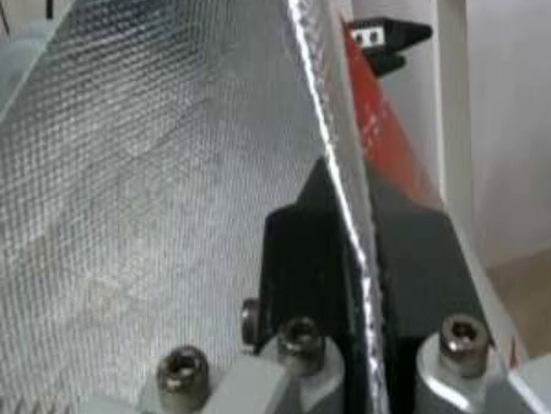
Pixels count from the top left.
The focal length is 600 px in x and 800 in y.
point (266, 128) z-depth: 17.5 cm
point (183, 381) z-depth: 9.0 cm
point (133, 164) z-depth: 17.8 cm
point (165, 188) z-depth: 18.2 cm
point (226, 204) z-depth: 18.1 cm
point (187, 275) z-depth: 18.5 cm
